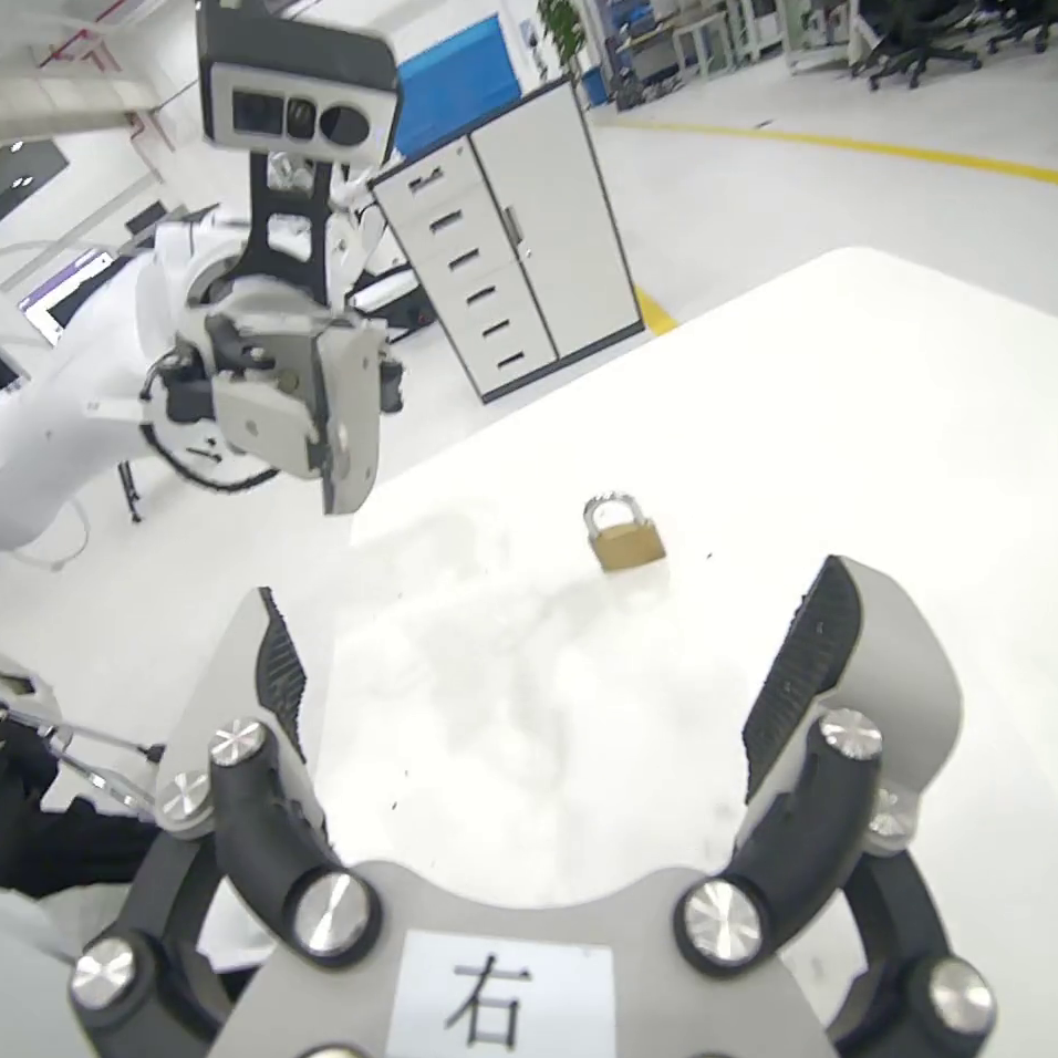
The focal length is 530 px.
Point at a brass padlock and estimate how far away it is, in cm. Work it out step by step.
Position in the image: (626, 533)
Endpoints: (588, 542), (651, 520)
Apparent size = sqrt((651 - 588)**2 + (542 - 520)**2) = 67 px
True size ~ 4.3 cm
Depth = focal length * true size / apparent size = 530 * 4.3 / 67 = 34.0 cm
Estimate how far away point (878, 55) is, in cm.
304.4
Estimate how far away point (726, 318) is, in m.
0.511
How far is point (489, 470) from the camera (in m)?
0.535
